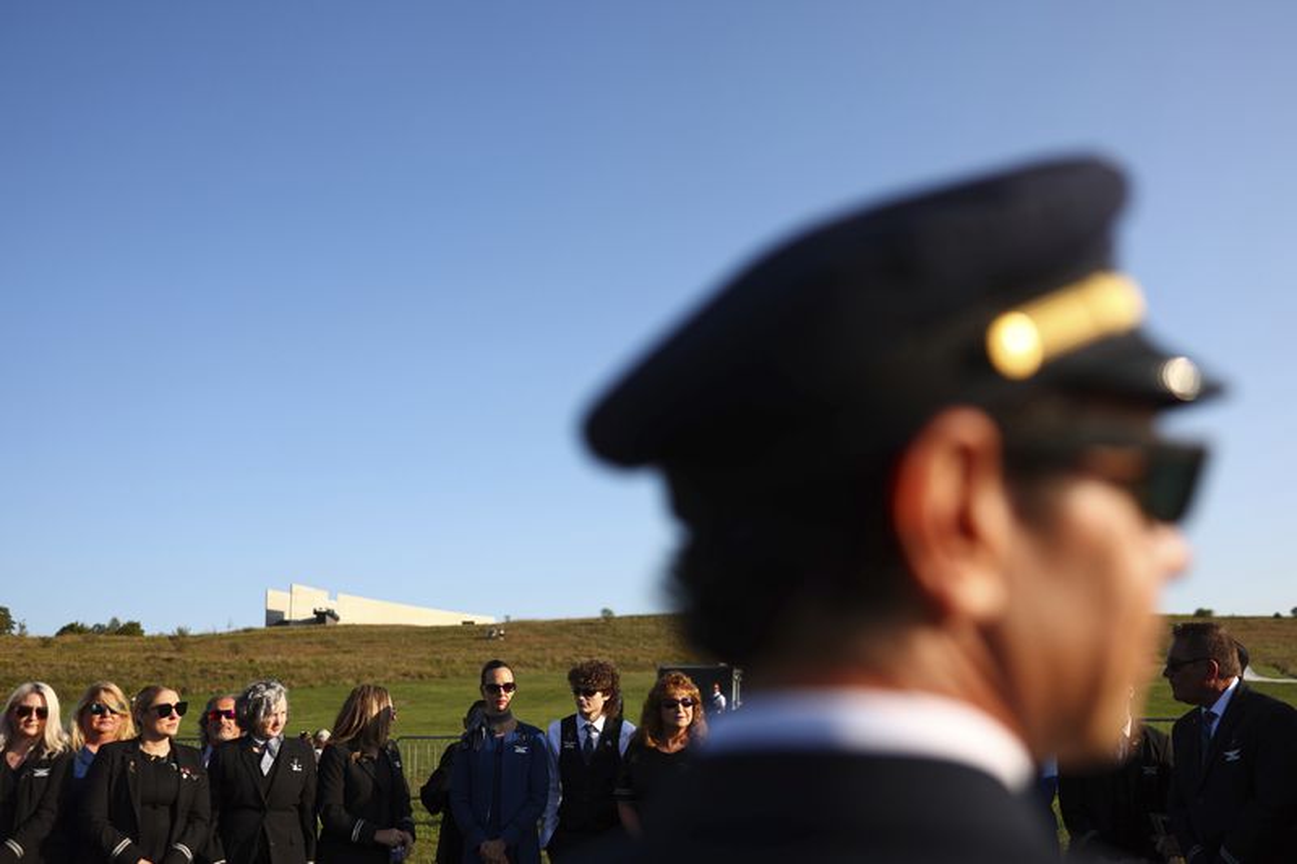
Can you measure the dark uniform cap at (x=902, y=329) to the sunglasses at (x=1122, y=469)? Looks like 10.3 centimeters.
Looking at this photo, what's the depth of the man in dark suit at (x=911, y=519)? The camera is 66.4 centimeters from the man in dark suit at (x=911, y=519).
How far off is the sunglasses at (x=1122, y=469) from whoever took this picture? It's 69.0 centimeters away.
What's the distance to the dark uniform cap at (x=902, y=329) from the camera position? About 67.4 centimeters from the camera.
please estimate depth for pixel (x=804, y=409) 68.3 centimeters or so.
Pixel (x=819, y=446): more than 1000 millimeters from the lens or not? No
